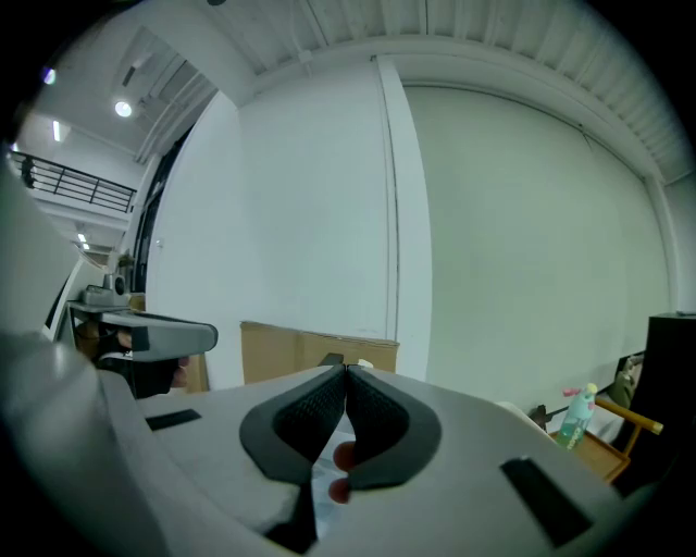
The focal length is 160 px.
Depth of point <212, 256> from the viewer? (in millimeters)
698 mm
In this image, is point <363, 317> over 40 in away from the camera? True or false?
false
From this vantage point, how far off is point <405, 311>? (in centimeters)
44.1 cm
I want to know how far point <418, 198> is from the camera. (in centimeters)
45.1 cm
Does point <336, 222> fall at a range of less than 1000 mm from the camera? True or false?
true
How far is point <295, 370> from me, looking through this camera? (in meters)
0.507 m
